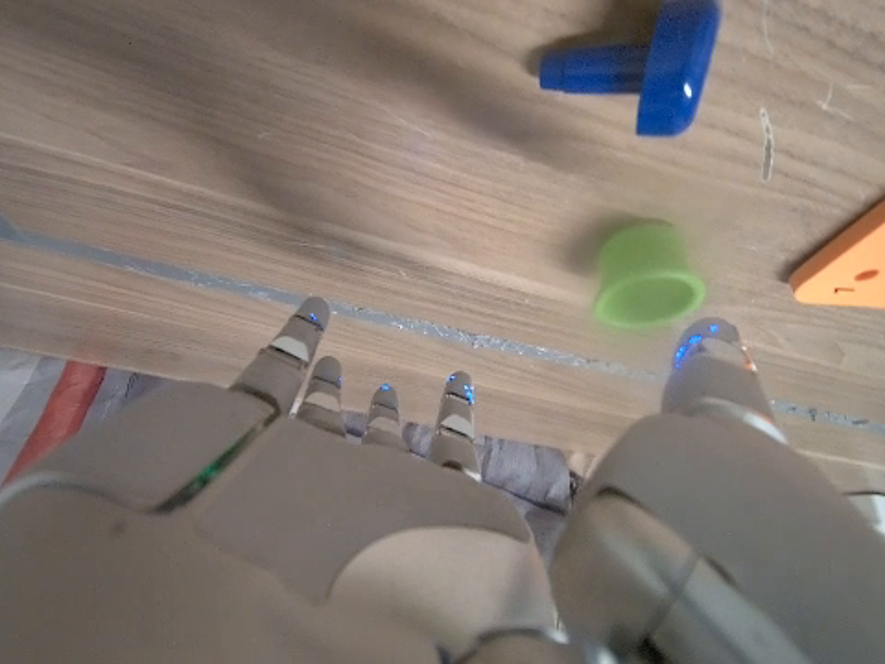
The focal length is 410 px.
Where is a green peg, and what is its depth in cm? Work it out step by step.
Pixel: (648, 273)
Opposite edges: (649, 222), (649, 325)
Apparent size = 325 - 222 = 103 px
Physical size: about 4.9 cm
Depth = focal length * physical size / apparent size = 410 * 4.9 / 103 = 19.5 cm
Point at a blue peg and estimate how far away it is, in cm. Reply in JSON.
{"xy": [642, 54], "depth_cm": 12.7}
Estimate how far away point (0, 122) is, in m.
0.189
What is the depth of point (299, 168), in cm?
19.5
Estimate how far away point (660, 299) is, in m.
0.204
